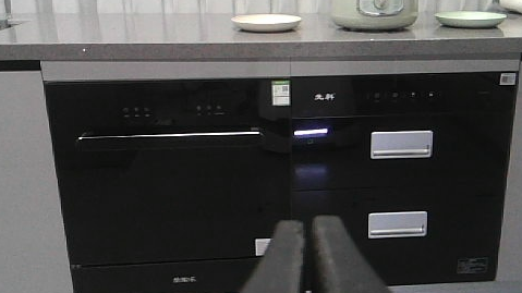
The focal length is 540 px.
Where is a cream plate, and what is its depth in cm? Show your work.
Pixel: (256, 22)
Edge pixels: (233, 23), (299, 23)
Apparent size = 299 - 233 = 66 px
Physical size ≈ 17.3 cm
Distance = focal length × physical size / apparent size = 540 × 17.3 / 66 = 141.5 cm
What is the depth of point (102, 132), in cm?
132.2
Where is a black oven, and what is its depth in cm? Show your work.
Pixel: (173, 170)
Edge pixels: (60, 192), (289, 183)
Apparent size = √((289 - 60)² + (192 - 183)²) = 229 px
Physical size ≈ 56.9 cm
Distance = focal length × physical size / apparent size = 540 × 56.9 / 229 = 134.2 cm
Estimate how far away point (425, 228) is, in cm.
149.7
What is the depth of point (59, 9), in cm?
184.8
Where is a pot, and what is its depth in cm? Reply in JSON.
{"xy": [365, 3], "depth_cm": 138.2}
